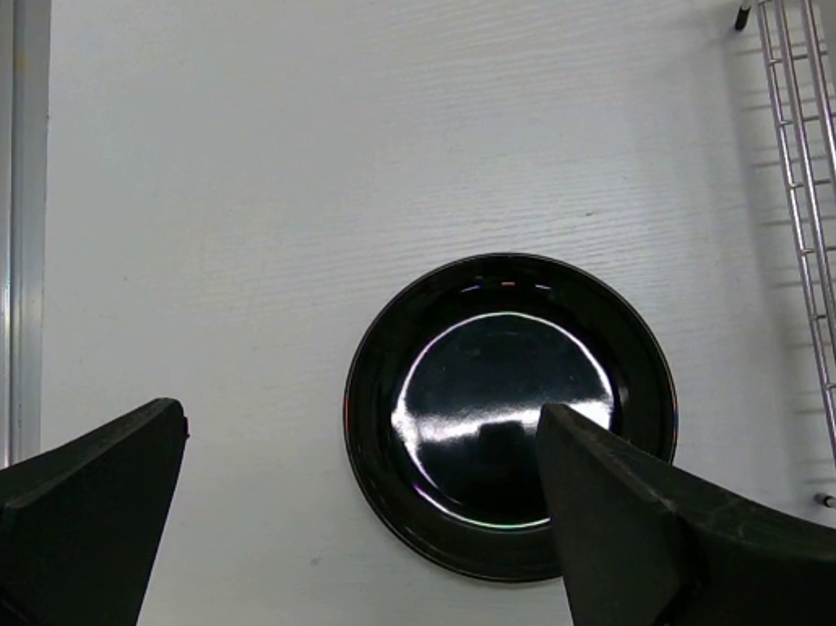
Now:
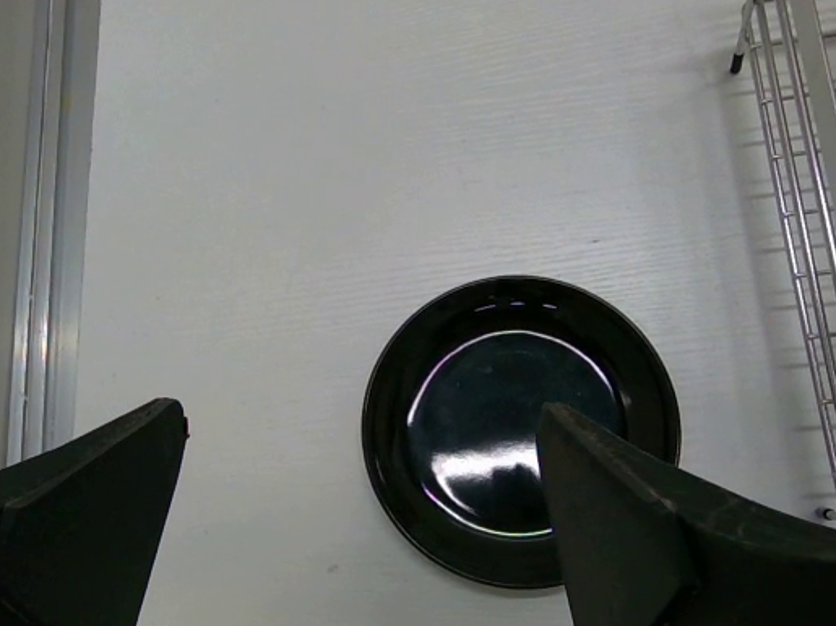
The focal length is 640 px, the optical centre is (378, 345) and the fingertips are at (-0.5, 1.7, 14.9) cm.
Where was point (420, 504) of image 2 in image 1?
[407, 496]
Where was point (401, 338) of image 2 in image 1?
[384, 320]
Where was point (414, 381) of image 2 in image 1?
[398, 366]
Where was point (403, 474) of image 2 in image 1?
[388, 464]
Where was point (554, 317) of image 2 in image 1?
[546, 298]
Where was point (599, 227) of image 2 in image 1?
[593, 199]
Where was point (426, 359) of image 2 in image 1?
[410, 342]
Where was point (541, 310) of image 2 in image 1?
[533, 291]
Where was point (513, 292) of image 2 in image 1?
[503, 271]
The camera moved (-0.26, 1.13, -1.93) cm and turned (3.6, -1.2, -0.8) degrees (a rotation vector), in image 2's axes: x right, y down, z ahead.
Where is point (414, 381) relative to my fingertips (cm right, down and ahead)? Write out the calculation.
Same point in image 1: (398, 366)
Lens distortion: small
Without the rotation = (398, 366) rotated by (-3.6, 1.2, 0.8) degrees = (411, 407)
Parallax in y = 407 - 381 = 26 px
Pixels from centre = 407 - 345 = 62 px
Depth = (focal length * move down - pixels from centre * move ahead) / parallax = (640 * 1.13 - 62 * (-1.93)) / 26 = (723.2 - (-119.66)) / 26 = 842.86 / 26 = 32.4 cm
Right of the camera = (x - centre x) * depth / focal length = (414 - 378) * 32.4 / 640 = 1.8 cm
Down from the camera = (y - centre y) * depth / focal length = (381 - 345) * 32.4 / 640 = 1.8 cm
From the fingertips = (right, down, depth) - fingertips = (1.8, 1.8, 32.4) - (-0.5, 1.7, 14.9) = (2.3, 0.1, 17.5) cm
Between the fingers? no
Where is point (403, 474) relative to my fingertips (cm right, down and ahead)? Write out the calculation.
Same point in image 1: (388, 464)
Lens distortion: small
Without the rotation = (388, 464) rotated by (-3.6, 1.2, 0.8) degrees = (400, 506)
Parallax in y = 506 - 474 = 32 px
Pixels from centre = 506 - 345 = 161 px
Depth = (focal length * move down - pixels from centre * move ahead) / parallax = (640 * 1.13 - 161 * (-1.93)) / 32 = (723.2 - (-310.73)) / 32 = 1033.93 / 32 = 32.3 cm
Right of the camera = (x - centre x) * depth / focal length = (403 - 378) * 32.3 / 640 = 1.3 cm
Down from the camera = (y - centre y) * depth / focal length = (474 - 345) * 32.3 / 640 = 6.5 cm
From the fingertips = (right, down, depth) - fingertips = (1.3, 6.5, 32.3) - (-0.5, 1.7, 14.9) = (1.8, 4.8, 17.4) cm
Between the fingers? no
